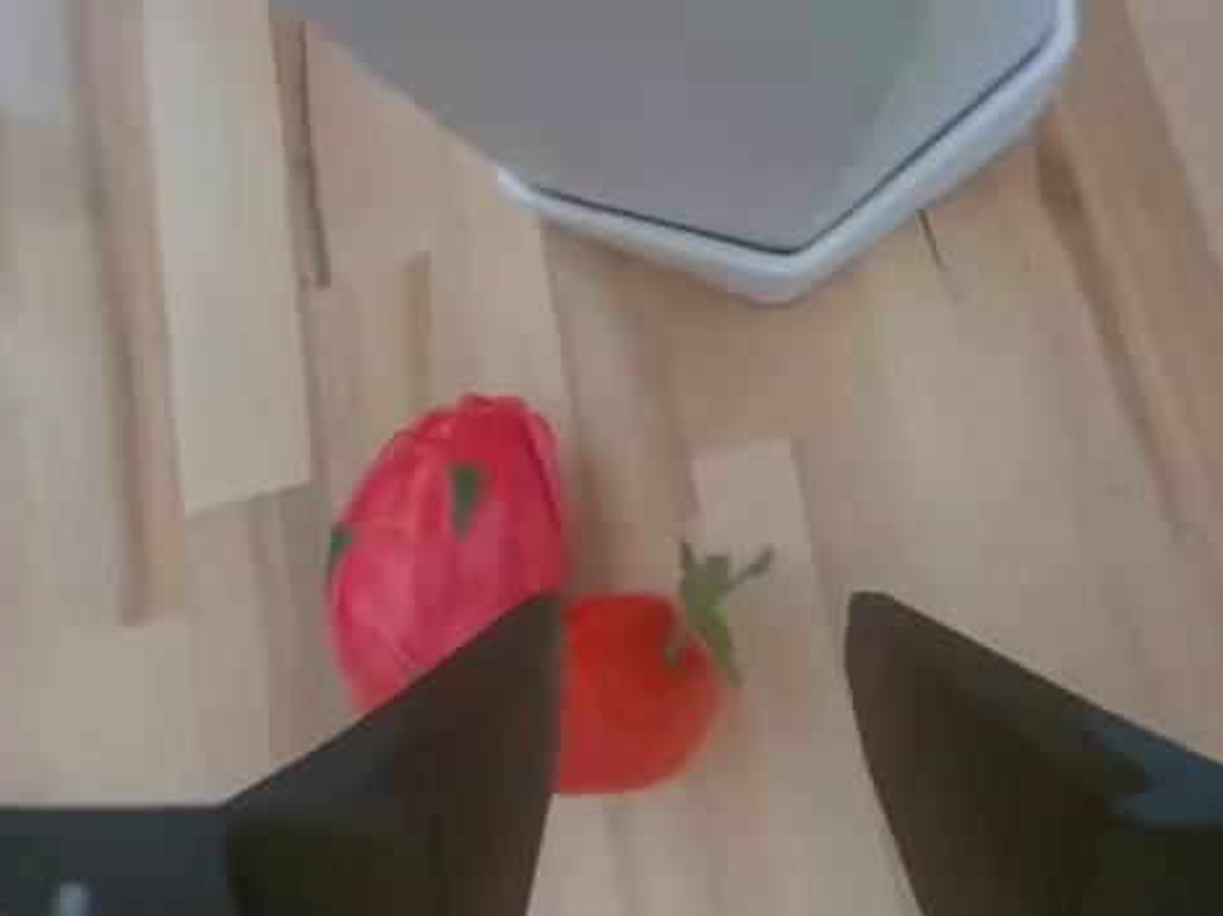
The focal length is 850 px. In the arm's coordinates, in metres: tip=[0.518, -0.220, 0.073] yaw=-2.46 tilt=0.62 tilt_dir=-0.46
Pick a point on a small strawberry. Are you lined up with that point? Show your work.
Small strawberry: pixel (640, 685)
Where the gripper would land, going straight down: (788, 628)
Offset right in the image ≈ -0.023 m
Offset up in the image ≈ -0.011 m
Image right, in the arm's axes = (cos(yaw), sin(yaw)) = (cos(-2.46), sin(-2.46)) = (-0.777, -0.630)
Image up, in the arm's axes = (-sin(yaw), cos(yaw)) = (0.630, -0.777)
Move = offset right × image right + offset up × image up = -0.023 × (-0.777, -0.630) + (-0.011) × (0.630, -0.777) = (0.011, 0.023) m
Goal = tip + move = (0.518, -0.220) + (0.011, 0.023) = (0.529, -0.197) m
Length of the move = √(0.011² + 0.023²) = 0.025 m
Lined up (within 0.02 m)? 0.025 ≥ 0.02, so no
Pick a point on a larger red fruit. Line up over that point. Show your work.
Larger red fruit: pixel (449, 538)
Where the gripper would land, going straight down: (788, 628)
Offset right in the image ≈ -0.056 m
Offset up in the image ≈ 0.016 m
Image right, in the arm's axes = (cos(yaw), sin(yaw)) = (cos(-2.46), sin(-2.46)) = (-0.777, -0.630)
Image up, in the arm's axes = (-sin(yaw), cos(yaw)) = (0.630, -0.777)
Move = offset right × image right + offset up × image up = -0.056 × (-0.777, -0.630) + 0.016 × (0.630, -0.777) = (0.054, 0.023) m
Goal = tip + move = (0.518, -0.220) + (0.054, 0.023) = (0.572, -0.197) m
Length of the move = √(0.054² + 0.023²) = 0.059 m
Lined up before the move (within 0.02 m)? 0.059 ≥ 0.02, so no
